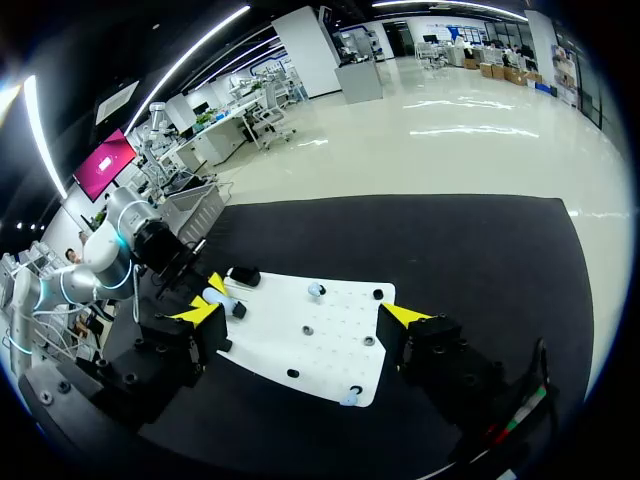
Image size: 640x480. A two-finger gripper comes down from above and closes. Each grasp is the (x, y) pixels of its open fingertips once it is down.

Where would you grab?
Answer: [[307, 296], [331, 293]]

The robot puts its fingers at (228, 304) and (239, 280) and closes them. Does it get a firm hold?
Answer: No

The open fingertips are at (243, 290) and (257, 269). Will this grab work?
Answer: Yes

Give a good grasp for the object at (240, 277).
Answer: [[244, 291], [251, 267]]

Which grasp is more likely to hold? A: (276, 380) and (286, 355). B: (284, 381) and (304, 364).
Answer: B

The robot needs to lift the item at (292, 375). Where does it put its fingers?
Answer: [[290, 385], [298, 361]]

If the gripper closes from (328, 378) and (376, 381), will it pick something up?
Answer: No

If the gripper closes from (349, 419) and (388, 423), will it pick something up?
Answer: No

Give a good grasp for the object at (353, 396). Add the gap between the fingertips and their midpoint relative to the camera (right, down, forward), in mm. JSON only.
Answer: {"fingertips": [[339, 390], [369, 399]], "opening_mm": 36, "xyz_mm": [49, 174, 176]}

